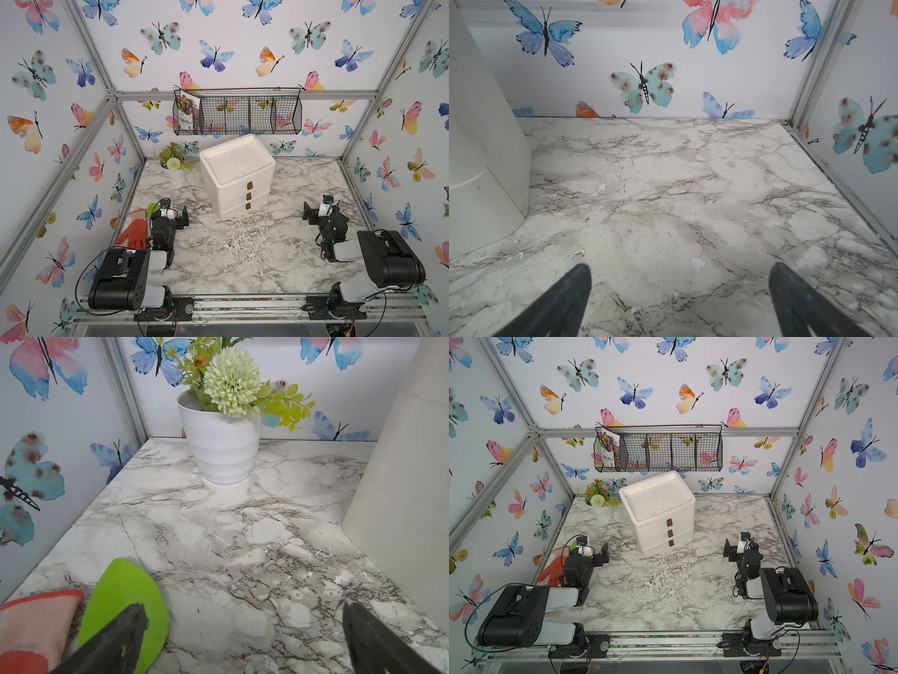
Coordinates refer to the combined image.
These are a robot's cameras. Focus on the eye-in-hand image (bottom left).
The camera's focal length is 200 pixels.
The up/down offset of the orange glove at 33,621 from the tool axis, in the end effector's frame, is 0.08 meters down.
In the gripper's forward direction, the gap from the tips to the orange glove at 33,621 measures 0.05 meters.
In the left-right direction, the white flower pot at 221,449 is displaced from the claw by 0.02 meters left.
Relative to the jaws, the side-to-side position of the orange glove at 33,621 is 0.18 meters left.
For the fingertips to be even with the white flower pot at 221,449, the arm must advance 0.21 meters.
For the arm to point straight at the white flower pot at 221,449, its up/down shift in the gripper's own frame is 0.02 meters up.
